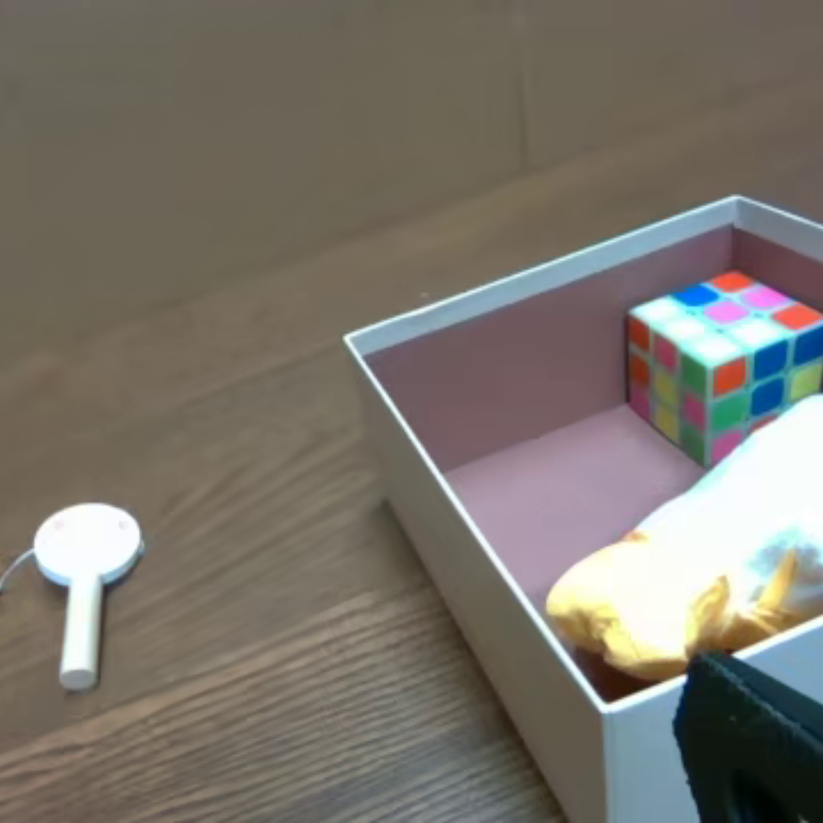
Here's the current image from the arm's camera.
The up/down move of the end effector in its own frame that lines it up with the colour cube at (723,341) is 1.4 inches down.
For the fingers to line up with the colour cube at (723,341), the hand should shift 6.5 inches to the right.
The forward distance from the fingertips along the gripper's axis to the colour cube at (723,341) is 8.5 inches.
